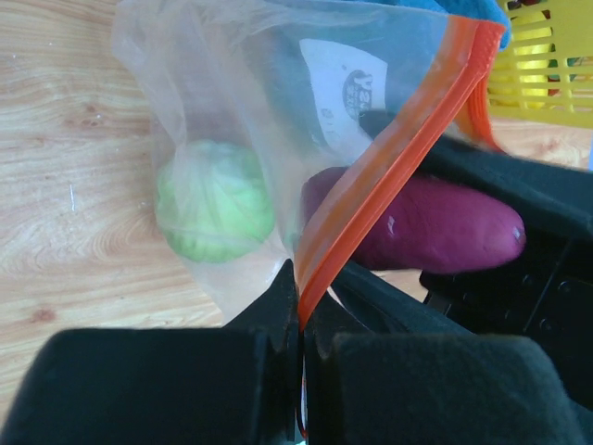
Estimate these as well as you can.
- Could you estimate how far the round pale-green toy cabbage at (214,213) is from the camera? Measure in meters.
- Approximately 0.330 m
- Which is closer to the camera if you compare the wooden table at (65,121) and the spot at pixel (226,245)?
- The wooden table at (65,121)
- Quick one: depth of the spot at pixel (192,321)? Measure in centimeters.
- Approximately 36.1 cm
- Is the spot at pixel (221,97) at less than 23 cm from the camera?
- No
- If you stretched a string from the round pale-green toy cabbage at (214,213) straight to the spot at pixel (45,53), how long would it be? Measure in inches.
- Approximately 6.8 in
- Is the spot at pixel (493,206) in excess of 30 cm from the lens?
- No
